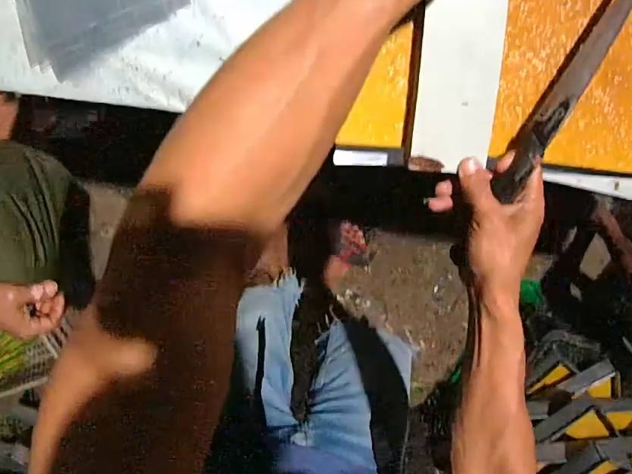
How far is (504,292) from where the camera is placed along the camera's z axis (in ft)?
1.191

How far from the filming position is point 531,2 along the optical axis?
33.4cm

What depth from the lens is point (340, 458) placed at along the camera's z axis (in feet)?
1.717

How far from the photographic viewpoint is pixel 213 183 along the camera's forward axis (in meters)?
0.192

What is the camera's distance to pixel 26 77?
35.7 cm

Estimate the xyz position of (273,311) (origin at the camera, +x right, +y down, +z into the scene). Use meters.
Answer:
(-0.062, 0.111, 0.685)

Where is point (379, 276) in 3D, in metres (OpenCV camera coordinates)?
(0.168, 0.107, 1.243)

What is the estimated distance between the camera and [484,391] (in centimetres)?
37.6

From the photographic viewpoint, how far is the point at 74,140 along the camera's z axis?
861 millimetres

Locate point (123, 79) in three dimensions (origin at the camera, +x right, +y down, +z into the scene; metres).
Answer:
(-0.170, -0.136, 0.371)

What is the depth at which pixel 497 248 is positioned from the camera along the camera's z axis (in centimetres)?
35.6

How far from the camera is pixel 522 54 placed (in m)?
0.356
